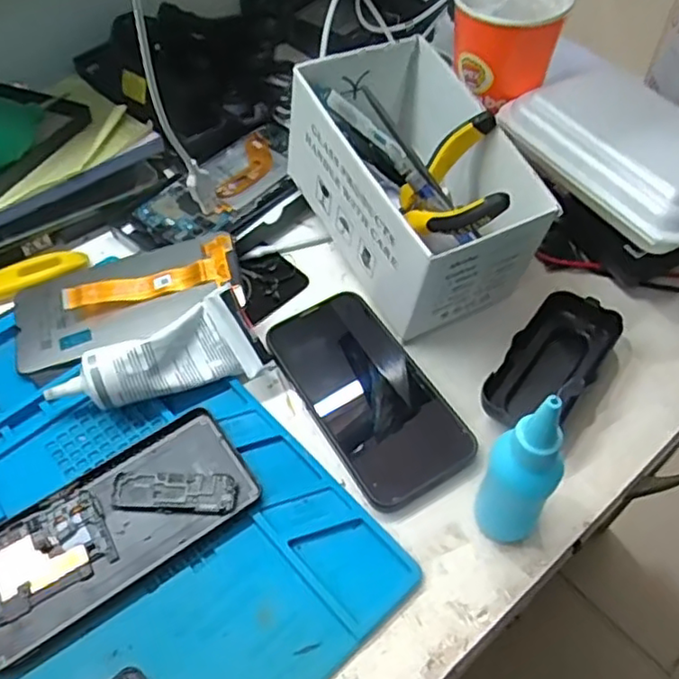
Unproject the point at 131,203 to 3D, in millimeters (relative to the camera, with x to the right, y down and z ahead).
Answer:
(-164, -107, 509)

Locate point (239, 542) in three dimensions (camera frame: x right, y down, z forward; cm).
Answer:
(-5.6, 11.4, 36.2)

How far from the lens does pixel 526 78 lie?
505mm

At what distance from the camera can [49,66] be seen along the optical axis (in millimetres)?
603

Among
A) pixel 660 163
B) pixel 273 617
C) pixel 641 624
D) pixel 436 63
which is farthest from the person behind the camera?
pixel 641 624

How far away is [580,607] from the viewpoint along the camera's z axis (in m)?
1.014

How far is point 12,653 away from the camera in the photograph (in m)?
0.329

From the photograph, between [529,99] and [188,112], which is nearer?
[529,99]

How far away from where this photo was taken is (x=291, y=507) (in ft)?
1.219

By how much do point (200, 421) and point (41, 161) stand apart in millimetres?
257

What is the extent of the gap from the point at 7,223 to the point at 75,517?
0.768 ft

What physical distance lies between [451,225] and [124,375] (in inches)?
8.69

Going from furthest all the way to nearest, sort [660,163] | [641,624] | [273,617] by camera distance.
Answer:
[641,624] > [660,163] > [273,617]

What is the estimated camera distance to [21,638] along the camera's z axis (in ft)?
1.093

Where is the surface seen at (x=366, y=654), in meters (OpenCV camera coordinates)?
(0.014, 0.161, 0.330)

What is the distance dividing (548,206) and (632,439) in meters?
0.151

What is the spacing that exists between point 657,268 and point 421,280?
19.6cm

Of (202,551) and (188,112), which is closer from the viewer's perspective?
(202,551)

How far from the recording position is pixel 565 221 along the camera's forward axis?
488 mm

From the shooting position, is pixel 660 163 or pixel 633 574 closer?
pixel 660 163

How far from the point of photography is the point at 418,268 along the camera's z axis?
0.378 metres

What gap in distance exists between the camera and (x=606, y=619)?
1004 mm

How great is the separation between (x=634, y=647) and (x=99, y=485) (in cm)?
93.0
